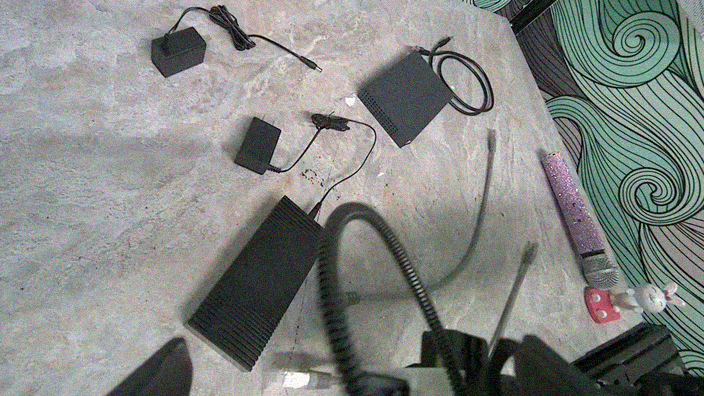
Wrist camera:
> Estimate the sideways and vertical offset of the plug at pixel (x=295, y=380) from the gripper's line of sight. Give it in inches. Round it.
2 to the left, 9 down
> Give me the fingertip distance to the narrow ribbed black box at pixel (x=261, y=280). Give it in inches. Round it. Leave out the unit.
10
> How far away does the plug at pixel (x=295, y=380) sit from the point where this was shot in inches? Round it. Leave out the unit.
13
